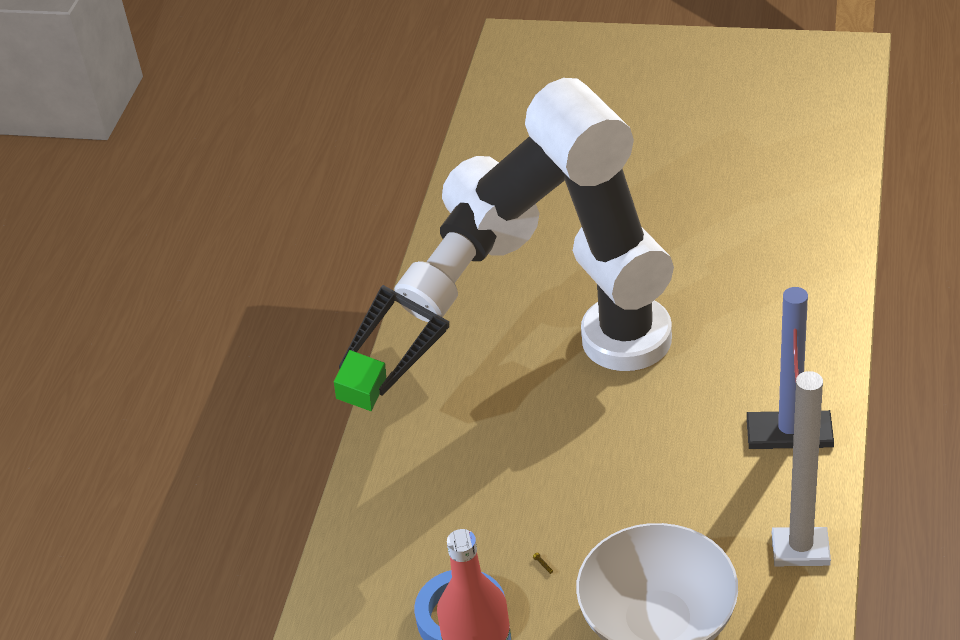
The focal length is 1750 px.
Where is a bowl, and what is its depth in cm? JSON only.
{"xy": [657, 585], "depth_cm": 210.9}
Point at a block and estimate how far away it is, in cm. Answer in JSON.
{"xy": [360, 380], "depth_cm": 219.0}
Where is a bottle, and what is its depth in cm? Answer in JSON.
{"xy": [470, 596], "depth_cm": 184.3}
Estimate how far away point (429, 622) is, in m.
2.078
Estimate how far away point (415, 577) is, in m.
2.159
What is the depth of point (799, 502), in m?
2.052
